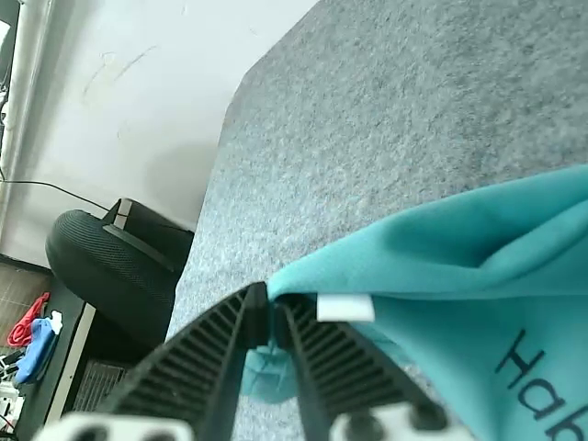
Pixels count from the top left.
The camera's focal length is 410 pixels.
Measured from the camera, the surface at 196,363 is 9 cm away.
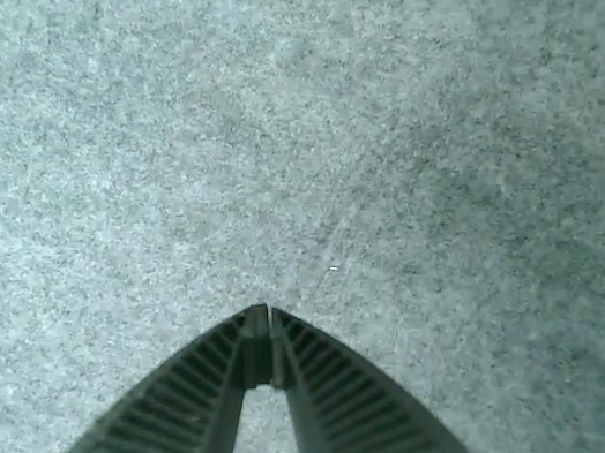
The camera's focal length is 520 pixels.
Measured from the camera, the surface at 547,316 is 23 cm away.
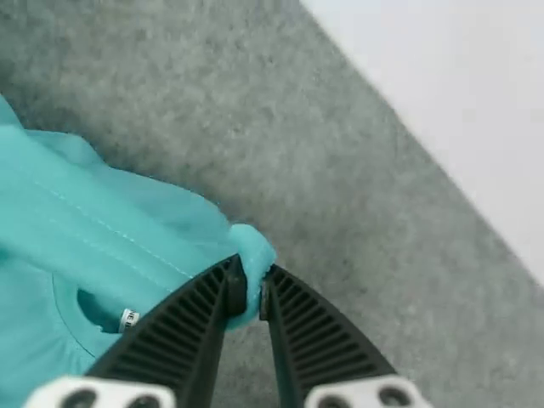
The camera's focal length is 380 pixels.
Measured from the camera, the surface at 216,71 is 28 cm away.
